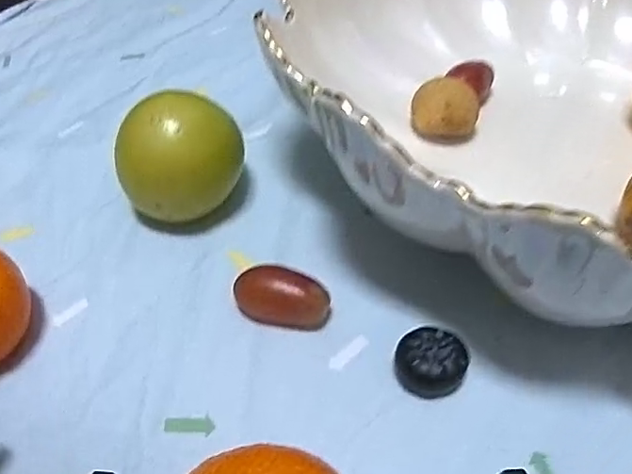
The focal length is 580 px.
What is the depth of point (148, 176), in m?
0.19
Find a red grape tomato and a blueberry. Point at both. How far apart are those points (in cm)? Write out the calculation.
Red grape tomato: pixel (281, 296), depth: about 17.9 cm
Blueberry: pixel (431, 362), depth: about 16.3 cm
Offset across the image: about 4.8 cm
Depth offset = 17.9 - 16.3 = 1.6 cm
Straight-line distance = sqrt(offset across the image^2 + depth offset^2) = sqrt(4.8^2 + 1.6^2) = 5.1 cm
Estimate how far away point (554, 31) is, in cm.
27.2
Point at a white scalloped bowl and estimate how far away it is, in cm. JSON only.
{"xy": [582, 277], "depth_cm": 12.0}
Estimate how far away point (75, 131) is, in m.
0.26
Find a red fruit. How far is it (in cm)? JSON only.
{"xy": [471, 76], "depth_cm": 23.5}
